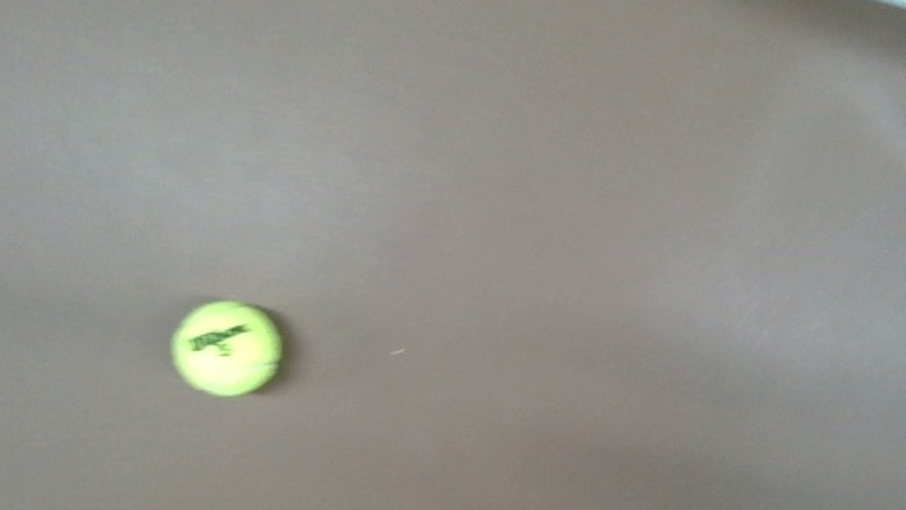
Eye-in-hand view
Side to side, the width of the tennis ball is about 3.0 in.
